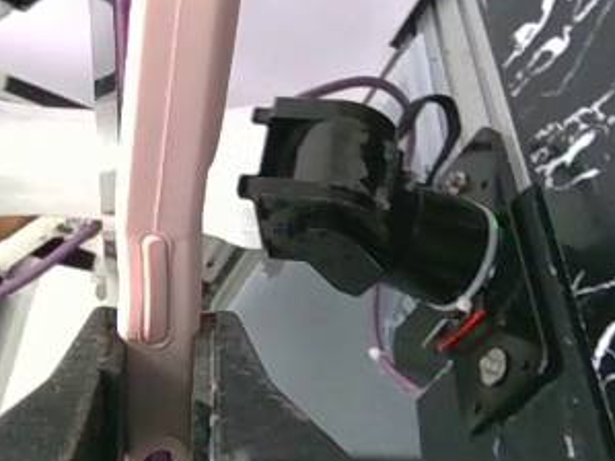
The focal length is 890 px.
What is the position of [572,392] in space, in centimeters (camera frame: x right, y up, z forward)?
(12.1, -7.4, 42.7)

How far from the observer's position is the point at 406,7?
2.547 ft

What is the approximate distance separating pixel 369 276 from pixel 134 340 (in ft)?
1.193

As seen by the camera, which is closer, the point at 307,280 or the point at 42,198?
the point at 42,198

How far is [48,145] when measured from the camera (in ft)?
1.557

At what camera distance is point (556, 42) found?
1.802 ft

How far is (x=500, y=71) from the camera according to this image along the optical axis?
0.603 m

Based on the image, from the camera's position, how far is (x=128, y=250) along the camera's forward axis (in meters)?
0.112

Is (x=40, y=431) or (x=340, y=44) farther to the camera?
(x=340, y=44)

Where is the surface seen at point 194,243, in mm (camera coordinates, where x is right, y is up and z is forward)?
(-15, -2, 114)

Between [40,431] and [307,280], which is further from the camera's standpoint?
[307,280]

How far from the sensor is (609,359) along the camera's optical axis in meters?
0.408

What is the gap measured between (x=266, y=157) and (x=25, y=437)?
38.4 cm

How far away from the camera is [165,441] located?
0.123 meters

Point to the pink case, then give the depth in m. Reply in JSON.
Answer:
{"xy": [171, 130], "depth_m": 0.105}

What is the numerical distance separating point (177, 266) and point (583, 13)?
47.6 cm

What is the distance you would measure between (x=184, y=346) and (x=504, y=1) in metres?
0.567

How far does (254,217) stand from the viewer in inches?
18.26
